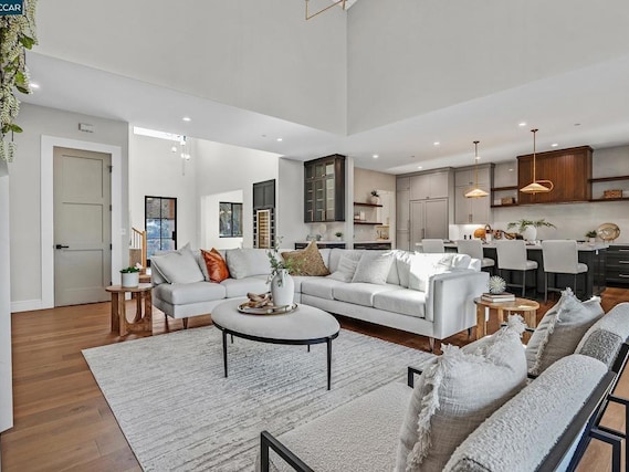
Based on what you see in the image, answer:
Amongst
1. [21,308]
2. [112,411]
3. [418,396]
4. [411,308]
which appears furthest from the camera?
[21,308]

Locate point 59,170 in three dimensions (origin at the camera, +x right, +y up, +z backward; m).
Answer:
(-3.69, 0.94, -5.05)

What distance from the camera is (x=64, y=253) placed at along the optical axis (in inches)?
201

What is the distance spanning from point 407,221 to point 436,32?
5.77 m

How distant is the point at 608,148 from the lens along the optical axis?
6987 millimetres

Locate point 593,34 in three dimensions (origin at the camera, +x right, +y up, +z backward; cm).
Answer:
(273, 197, -338)

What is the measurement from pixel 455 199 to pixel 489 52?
17.5ft

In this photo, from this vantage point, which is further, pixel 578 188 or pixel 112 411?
pixel 578 188

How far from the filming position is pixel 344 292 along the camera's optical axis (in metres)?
3.87

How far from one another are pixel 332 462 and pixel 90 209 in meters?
5.64

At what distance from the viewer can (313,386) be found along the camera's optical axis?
7.99ft

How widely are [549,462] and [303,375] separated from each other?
87.2 inches

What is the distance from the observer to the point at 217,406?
2.18 metres

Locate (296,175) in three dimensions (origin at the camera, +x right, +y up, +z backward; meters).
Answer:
(-0.41, 1.42, -8.13)

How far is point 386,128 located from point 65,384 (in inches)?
199

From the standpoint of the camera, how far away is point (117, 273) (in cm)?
546

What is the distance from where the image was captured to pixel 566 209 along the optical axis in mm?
7522

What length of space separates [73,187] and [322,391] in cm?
493

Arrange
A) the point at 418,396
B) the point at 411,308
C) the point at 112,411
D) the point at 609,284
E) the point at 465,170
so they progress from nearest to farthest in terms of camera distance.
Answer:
the point at 418,396 → the point at 112,411 → the point at 411,308 → the point at 609,284 → the point at 465,170

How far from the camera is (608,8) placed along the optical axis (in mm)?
3298

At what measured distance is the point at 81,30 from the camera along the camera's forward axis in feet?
11.6

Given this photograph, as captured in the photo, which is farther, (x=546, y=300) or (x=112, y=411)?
(x=546, y=300)

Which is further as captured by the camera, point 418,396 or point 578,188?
point 578,188
